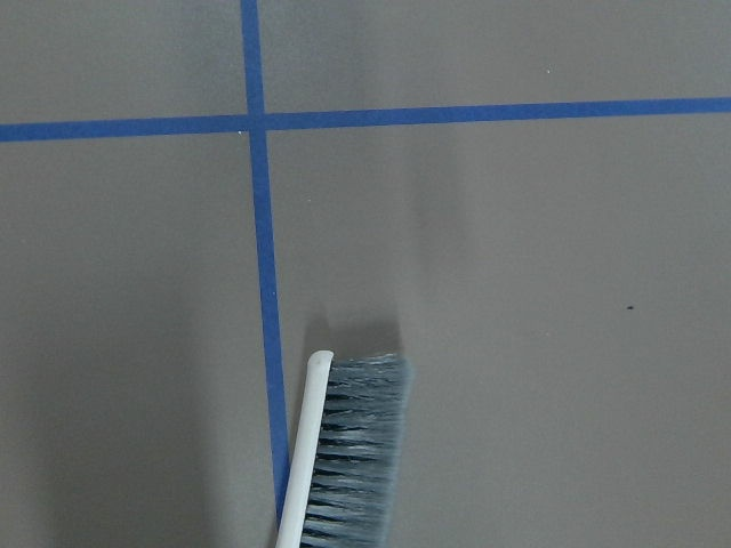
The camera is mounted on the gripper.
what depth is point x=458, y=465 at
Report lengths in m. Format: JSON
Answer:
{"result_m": 0.325}
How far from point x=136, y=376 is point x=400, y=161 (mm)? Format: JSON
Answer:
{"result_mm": 201}
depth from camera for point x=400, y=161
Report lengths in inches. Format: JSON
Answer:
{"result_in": 12.8}
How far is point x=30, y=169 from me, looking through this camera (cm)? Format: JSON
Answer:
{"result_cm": 29.9}
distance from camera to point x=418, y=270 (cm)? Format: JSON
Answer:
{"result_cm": 32.5}
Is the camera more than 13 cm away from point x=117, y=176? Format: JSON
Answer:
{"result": true}
